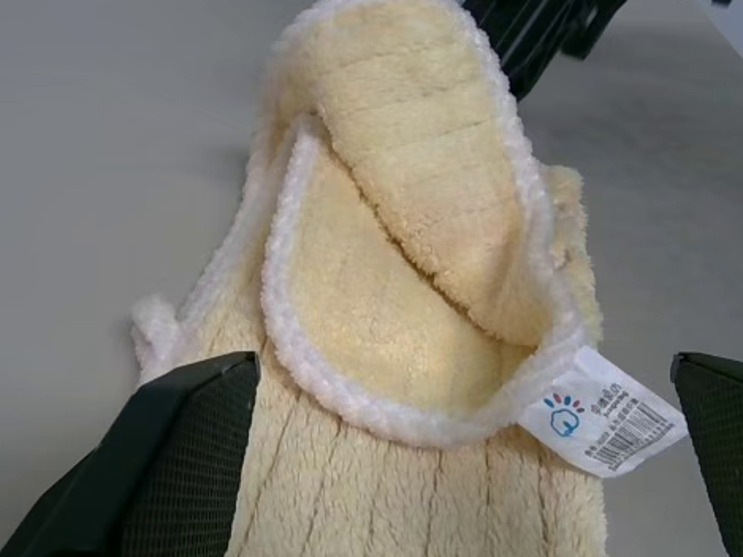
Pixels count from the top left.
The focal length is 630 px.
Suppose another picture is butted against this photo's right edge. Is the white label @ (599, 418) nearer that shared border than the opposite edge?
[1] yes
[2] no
[1] yes
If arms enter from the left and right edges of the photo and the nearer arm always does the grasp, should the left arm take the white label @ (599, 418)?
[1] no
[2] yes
[1] no
